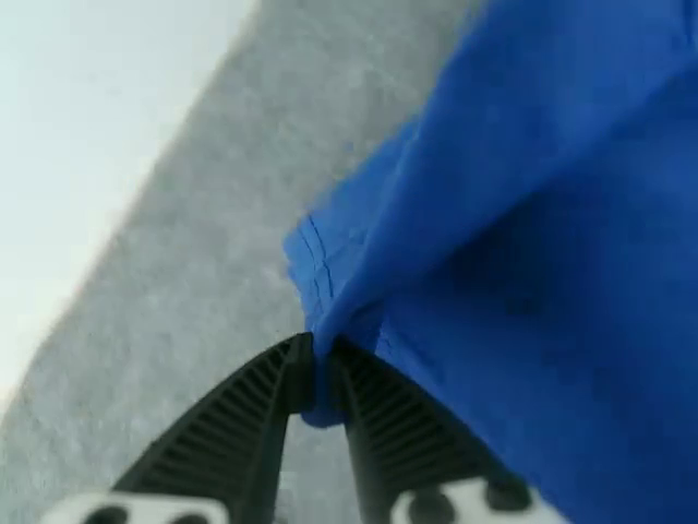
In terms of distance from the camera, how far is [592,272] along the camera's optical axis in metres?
0.158

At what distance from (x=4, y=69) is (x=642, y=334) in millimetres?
264

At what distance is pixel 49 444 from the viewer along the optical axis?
286 millimetres

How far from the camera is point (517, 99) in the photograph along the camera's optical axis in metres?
0.150

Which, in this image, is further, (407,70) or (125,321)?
(125,321)

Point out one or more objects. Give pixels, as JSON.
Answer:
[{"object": "blue shirt", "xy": [545, 218]}]

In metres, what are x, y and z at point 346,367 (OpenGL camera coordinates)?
(-0.001, -0.025, -0.118)

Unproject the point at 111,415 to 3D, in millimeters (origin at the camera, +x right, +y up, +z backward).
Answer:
(-129, -81, -268)

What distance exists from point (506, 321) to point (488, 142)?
59 millimetres

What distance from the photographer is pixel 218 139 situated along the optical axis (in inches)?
10.13

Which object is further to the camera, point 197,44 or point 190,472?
point 197,44

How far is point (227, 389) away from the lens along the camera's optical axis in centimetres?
10.6

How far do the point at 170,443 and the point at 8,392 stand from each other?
0.285 metres

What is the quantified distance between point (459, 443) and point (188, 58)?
242mm

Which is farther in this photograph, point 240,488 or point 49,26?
point 49,26

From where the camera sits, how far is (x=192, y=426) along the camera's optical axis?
0.095m

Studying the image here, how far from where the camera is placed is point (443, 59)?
0.682 ft

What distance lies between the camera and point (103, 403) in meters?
0.271
